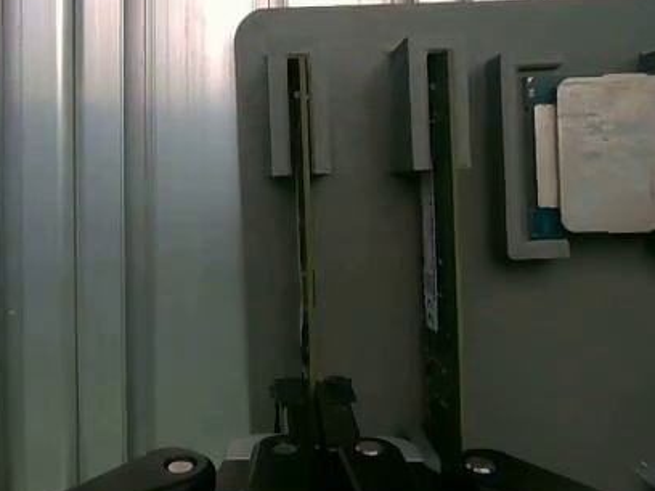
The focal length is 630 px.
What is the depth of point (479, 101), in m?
0.182
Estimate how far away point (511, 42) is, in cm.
18.4
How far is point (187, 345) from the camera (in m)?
0.192
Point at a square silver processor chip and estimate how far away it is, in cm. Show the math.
Location: (633, 130)
Edges: (630, 74), (634, 231)
Apparent size = sqrt((634 - 630)^2 + (231 - 74)^2) = 157 px
True size: about 4.3 cm
Depth = focal length * true size / apparent size = 630 * 4.3 / 157 = 17.3 cm
